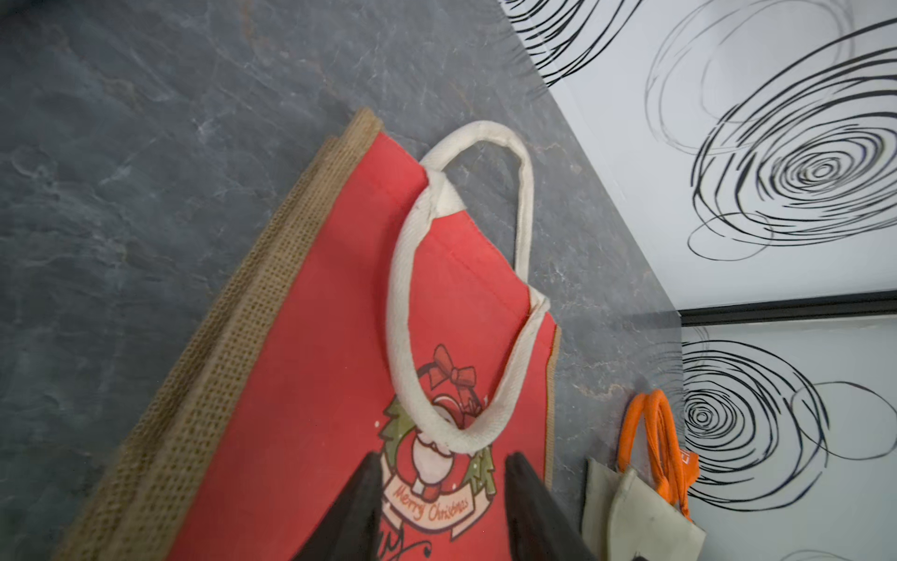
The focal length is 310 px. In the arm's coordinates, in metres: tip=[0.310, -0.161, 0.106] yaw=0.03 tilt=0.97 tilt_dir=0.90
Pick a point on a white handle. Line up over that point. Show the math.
White handle: pixel (402, 300)
Going straight down, the gripper lands at: (333, 422)
Gap right in the picture ≈ 0.031 m
Gap up in the picture ≈ 0.057 m
Picture right, in the arm's axes = (cos(yaw), sin(yaw)) = (cos(0.03), sin(0.03)) = (1.000, 0.030)
Picture up, in the arm's axes = (-sin(yaw), cos(yaw)) = (-0.030, 1.000)
Move = gap right * picture right + gap up * picture up = 0.031 * (1.000, 0.030) + 0.057 * (-0.030, 1.000) = (0.029, 0.058) m
Goal = tip + move = (0.310, -0.161) + (0.029, 0.058) = (0.339, -0.103) m
Distance to move = sqrt(0.029^2 + 0.058^2) = 0.065 m
Lined up before moving (within 0.02 m)? 0.065 >= 0.02, so no
